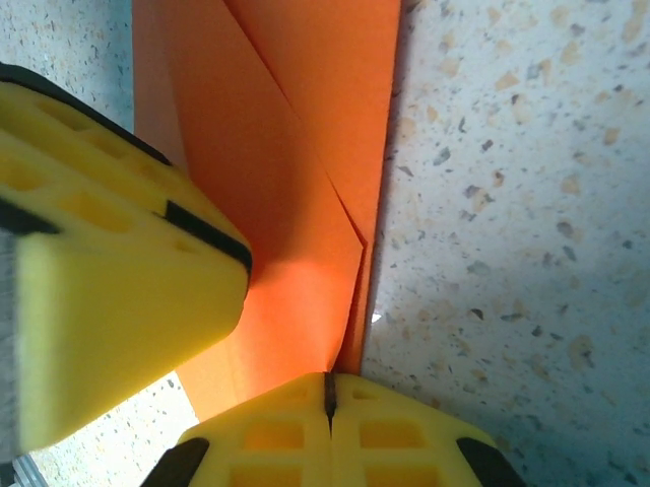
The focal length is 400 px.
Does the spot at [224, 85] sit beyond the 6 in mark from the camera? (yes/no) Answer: No
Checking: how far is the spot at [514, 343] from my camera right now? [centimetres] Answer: About 6.8 cm.
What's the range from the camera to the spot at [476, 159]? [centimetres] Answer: Somewhere near 6.6 cm.
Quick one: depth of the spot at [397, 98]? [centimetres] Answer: The camera is 7.3 cm from the spot at [397, 98].
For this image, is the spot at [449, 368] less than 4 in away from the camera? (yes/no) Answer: Yes
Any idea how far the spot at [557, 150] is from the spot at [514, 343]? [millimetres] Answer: Just about 32 mm.
